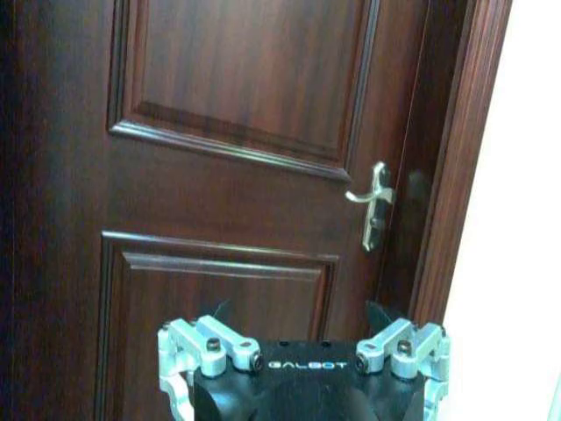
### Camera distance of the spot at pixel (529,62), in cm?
58.7 centimeters

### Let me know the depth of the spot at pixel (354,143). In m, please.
0.608 meters

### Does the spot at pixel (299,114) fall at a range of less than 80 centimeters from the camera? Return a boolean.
true

